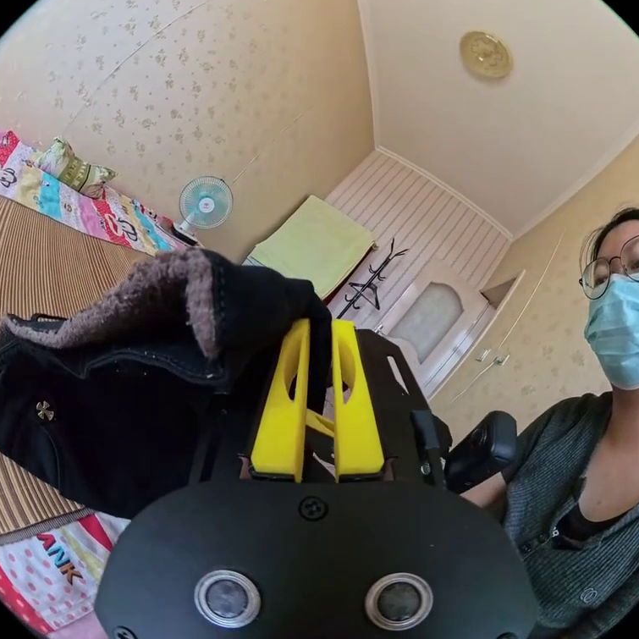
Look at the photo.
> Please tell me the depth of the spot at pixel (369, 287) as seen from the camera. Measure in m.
2.666 m
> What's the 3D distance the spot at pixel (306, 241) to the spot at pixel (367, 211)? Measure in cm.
98.7 cm
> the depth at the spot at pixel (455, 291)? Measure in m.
2.552 m
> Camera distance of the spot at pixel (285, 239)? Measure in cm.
263.3 cm
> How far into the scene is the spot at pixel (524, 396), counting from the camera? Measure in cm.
75.1 cm
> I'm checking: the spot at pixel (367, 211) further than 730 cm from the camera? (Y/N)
N
